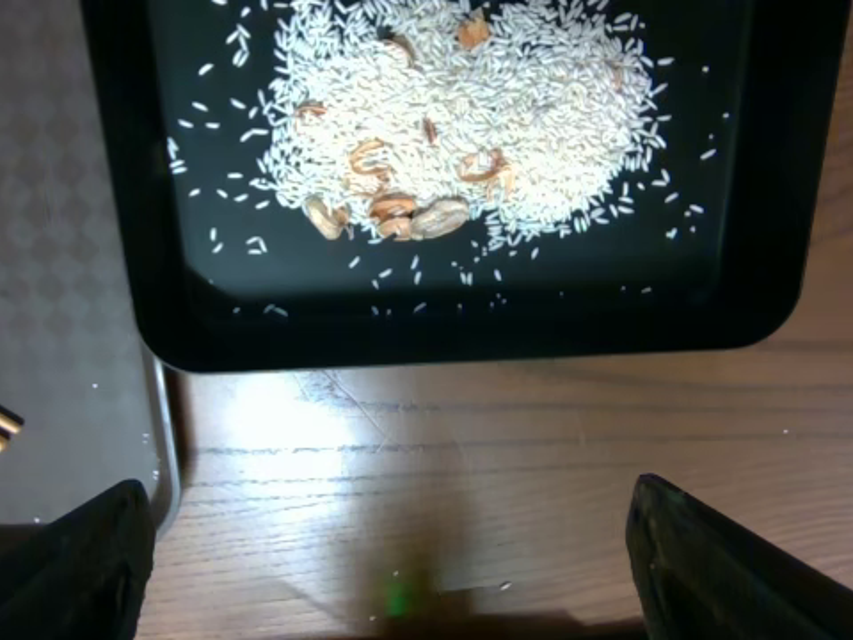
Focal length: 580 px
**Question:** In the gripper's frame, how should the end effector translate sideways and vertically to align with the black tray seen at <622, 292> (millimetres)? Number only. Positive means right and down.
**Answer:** (114, 31)

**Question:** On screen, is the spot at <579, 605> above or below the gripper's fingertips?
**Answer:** Below.

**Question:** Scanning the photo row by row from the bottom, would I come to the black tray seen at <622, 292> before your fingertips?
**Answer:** No.

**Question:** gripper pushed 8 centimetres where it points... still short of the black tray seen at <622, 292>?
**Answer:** Yes.

